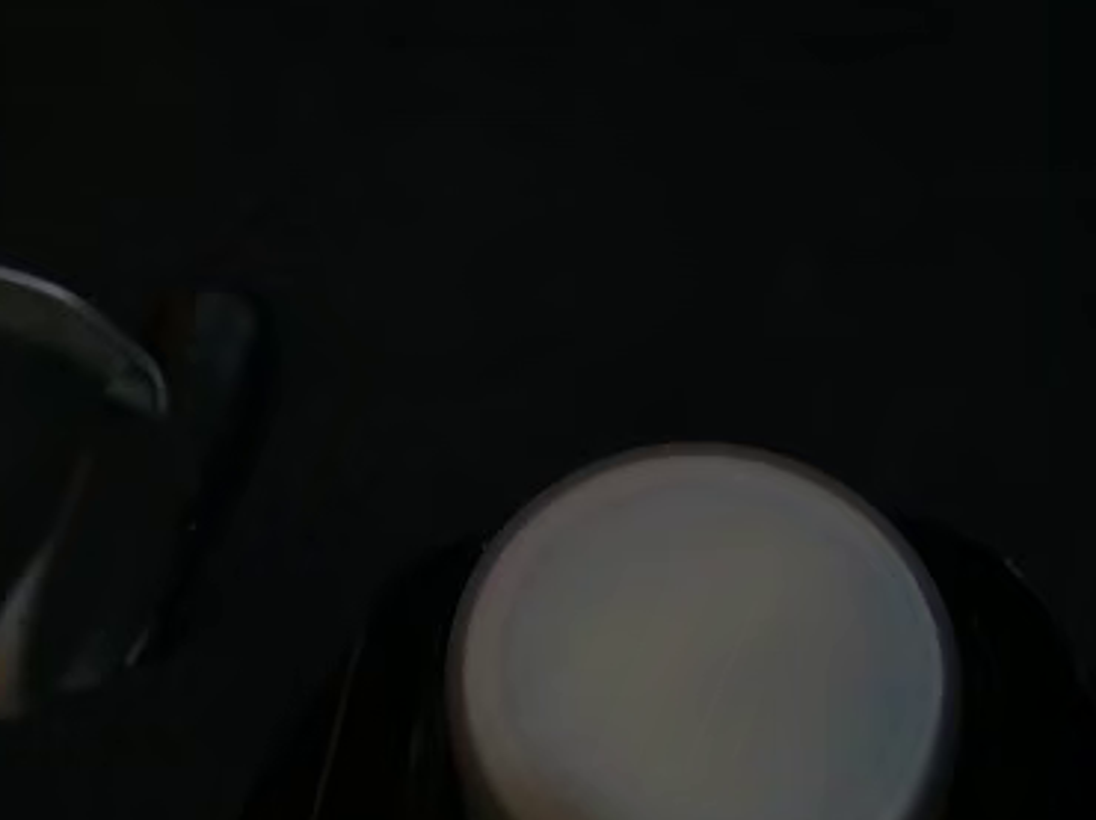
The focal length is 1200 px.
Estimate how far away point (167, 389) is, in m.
0.61
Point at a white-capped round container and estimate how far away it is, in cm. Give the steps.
Pixel: (703, 664)
Opposite edges: (461, 763), (953, 711)
Size in the image = √((953 − 461)² + (763 − 711)²) = 495 px
Actual size ≈ 3.1 cm
Depth = focal length × actual size ÷ size in the image = 1200 × 3.1 ÷ 495 = 7.5 cm
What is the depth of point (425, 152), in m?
0.62
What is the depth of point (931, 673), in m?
0.08
